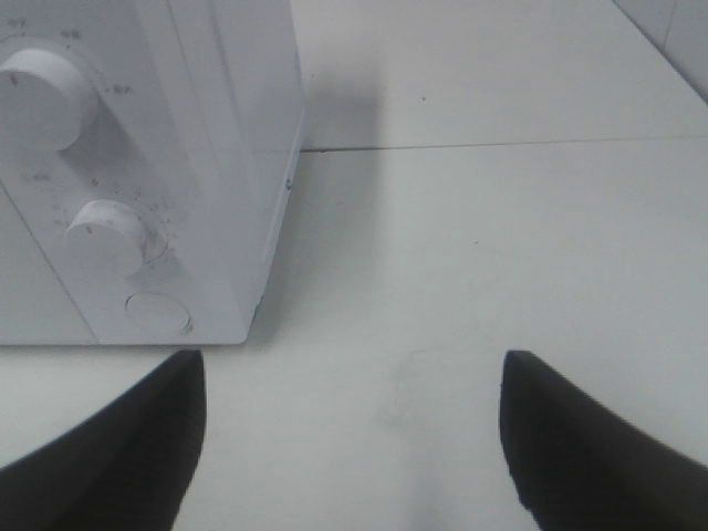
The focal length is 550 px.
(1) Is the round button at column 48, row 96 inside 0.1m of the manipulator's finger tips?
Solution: no
